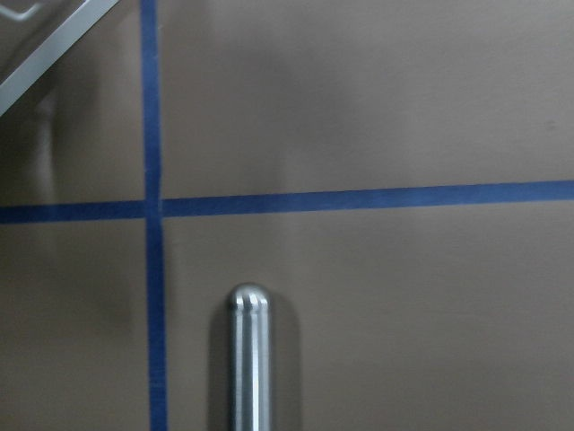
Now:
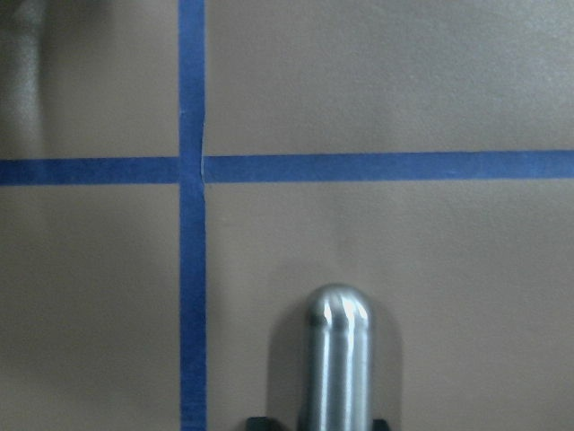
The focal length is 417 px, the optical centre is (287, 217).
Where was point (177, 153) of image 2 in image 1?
[143, 198]
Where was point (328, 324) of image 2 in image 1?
[240, 308]
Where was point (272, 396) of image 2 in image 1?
[209, 363]
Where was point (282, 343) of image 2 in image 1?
[216, 326]
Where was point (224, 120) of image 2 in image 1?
[174, 175]
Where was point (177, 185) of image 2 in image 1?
[143, 219]
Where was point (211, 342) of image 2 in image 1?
[168, 326]
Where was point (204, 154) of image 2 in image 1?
[161, 198]
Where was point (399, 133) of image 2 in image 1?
[290, 180]
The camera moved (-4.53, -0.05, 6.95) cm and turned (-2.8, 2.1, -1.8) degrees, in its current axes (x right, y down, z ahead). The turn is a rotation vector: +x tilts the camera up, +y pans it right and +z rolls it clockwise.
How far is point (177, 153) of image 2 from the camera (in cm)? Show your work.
Match in image 1: (143, 198)
Lens distortion: small
Corrected for the turn = (143, 198) rotated by (2.8, -2.1, 1.8) degrees = (126, 172)
Parallax in x = 126 - 177 = -51 px
Pixels from centre = 126 - 287 = -161 px
Depth = (focal length * move right - pixels from centre * move ahead) / parallax = (417 * (-4.53) - (-161) * 6.95) / (-51) = (-1889.01 - (-1118.95)) / (-51) = -770.06 / (-51) = 15.1 cm
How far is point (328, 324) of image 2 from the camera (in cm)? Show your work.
Match in image 1: (240, 308)
Lens distortion: small
Corrected for the turn = (240, 308) rotated by (2.8, -2.1, 1.8) degrees = (222, 286)
Parallax in x = 222 - 328 = -106 px
Pixels from centre = 222 - 287 = -65 px
Depth = (focal length * move right - pixels from centre * move ahead) / parallax = (417 * (-4.53) - (-65) * 6.95) / (-106) = (-1889.01 - (-451.75)) / (-106) = -1437.26 / (-106) = 13.6 cm
